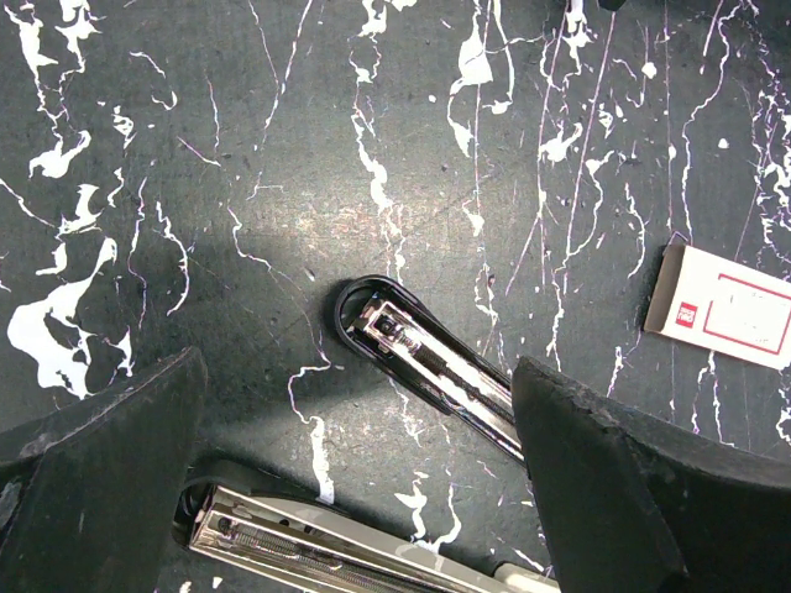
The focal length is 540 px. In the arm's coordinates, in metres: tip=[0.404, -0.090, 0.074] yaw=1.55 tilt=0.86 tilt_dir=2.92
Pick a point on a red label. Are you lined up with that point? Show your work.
Red label: pixel (686, 314)
Spot straight below the gripper: (323, 341)
Gap right in the image ~ 0.154 m
Gap up in the image ~ 0.009 m
Image right, in the arm's axes = (cos(yaw), sin(yaw)) = (cos(1.55), sin(1.55)) = (0.021, 1.000)
Image up, in the arm's axes = (-sin(yaw), cos(yaw)) = (-1.000, 0.021)
Move = gap right * image right + gap up * image up = 0.154 * (0.021, 1.000) + 0.009 * (-1.000, 0.021) = (-0.006, 0.154) m
Target = tip + move = (0.404, -0.090) + (-0.006, 0.154) = (0.398, 0.064) m
Distance to move = sqrt((-0.006)**2 + 0.154**2) = 0.154 m
Lined up (within 0.02 m)? 0.154 >= 0.02, so no
